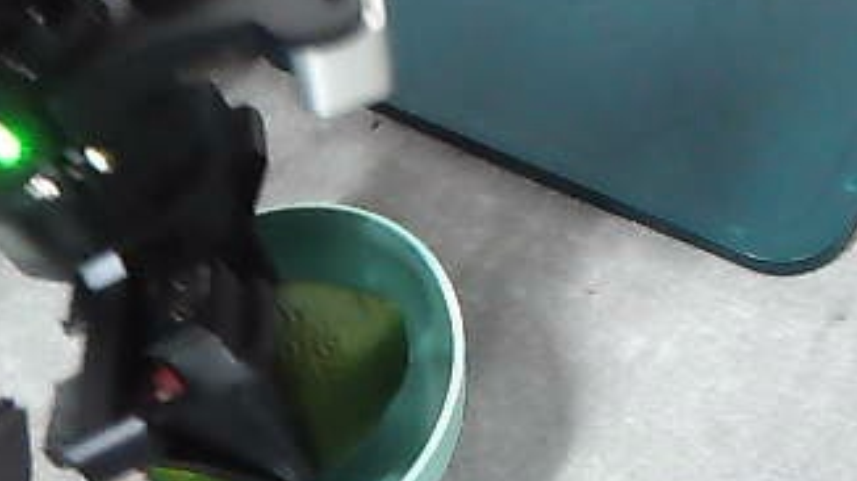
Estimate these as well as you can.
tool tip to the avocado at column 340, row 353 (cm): 22
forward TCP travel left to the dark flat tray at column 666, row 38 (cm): 34
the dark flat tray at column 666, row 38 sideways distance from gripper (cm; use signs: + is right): 8
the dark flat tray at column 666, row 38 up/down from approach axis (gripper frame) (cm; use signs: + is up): -5
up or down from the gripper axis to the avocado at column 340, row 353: down
